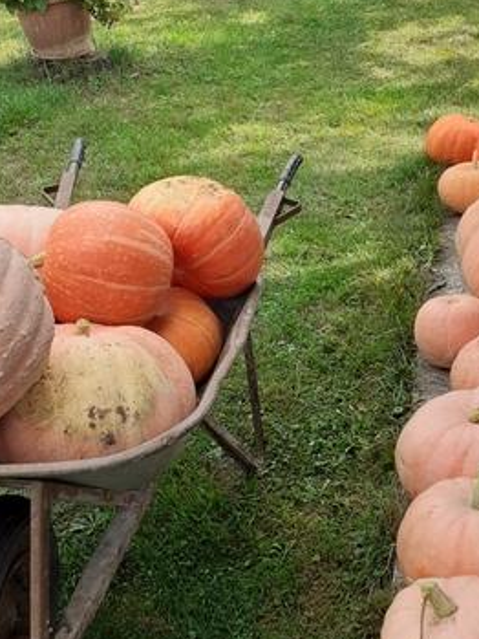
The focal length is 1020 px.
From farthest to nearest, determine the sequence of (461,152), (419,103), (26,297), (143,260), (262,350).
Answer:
(419,103), (461,152), (262,350), (143,260), (26,297)

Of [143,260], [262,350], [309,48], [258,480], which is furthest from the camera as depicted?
[309,48]

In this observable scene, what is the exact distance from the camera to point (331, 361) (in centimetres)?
350

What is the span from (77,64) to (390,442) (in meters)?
4.75

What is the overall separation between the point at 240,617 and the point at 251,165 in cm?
318

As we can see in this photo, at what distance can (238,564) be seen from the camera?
264 centimetres

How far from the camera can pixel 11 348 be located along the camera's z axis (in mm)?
1831

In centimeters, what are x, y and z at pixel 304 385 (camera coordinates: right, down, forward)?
(22, 22, 338)

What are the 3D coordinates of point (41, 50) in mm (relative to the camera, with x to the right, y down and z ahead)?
(-1344, -1824, 6927)

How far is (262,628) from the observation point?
95.9 inches

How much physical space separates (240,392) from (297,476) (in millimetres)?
509

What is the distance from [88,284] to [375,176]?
3.05 metres

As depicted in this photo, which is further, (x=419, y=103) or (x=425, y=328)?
(x=419, y=103)

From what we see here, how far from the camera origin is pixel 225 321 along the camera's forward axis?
2646 millimetres

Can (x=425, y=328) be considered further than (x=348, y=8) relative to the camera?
No

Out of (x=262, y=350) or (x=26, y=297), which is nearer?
(x=26, y=297)

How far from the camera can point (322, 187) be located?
4.98 metres

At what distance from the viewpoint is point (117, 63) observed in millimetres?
7216

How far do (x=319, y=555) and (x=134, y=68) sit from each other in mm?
5179

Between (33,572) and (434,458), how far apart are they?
100 centimetres

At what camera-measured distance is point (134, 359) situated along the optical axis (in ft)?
6.66

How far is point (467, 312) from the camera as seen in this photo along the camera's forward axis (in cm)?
307

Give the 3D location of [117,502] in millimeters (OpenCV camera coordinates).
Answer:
(-245, 368, 2060)
